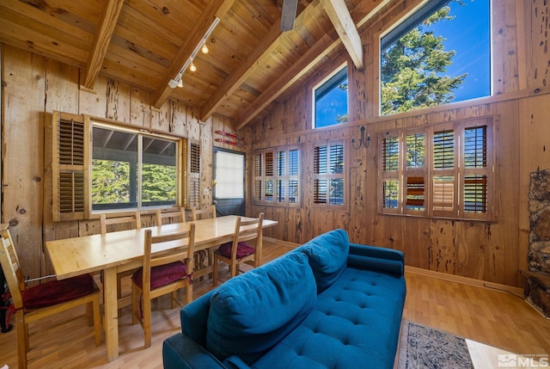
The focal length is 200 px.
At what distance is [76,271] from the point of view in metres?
1.29

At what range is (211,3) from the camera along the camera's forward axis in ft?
7.70

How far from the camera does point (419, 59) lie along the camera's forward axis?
3.22 metres

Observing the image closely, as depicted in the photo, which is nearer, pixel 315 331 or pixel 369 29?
pixel 315 331

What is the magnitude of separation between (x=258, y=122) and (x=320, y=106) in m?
1.58

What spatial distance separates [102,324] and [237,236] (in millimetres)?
1434

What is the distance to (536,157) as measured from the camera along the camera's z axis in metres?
2.35

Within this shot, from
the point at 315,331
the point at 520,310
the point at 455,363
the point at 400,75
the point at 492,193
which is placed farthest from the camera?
the point at 400,75

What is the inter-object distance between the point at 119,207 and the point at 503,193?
17.5 feet

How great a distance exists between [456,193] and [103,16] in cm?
471

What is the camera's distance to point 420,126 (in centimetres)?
298

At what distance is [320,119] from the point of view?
4117mm

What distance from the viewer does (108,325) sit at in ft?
4.96

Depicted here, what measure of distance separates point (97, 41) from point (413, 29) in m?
4.43

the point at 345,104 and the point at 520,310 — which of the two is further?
the point at 345,104

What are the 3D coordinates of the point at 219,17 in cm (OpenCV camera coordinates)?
(-63, -190, 230)

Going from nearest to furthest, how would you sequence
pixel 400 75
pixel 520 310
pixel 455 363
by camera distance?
pixel 455 363, pixel 520 310, pixel 400 75

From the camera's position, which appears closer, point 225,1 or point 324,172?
point 225,1

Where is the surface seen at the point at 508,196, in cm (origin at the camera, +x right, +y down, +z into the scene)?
(288, 15, 249)

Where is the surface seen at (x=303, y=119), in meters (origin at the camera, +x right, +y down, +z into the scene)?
(0.61, -1.38, 4.25)

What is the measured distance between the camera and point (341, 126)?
370 centimetres

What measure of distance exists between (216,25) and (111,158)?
252 centimetres

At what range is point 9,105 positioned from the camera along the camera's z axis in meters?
2.24
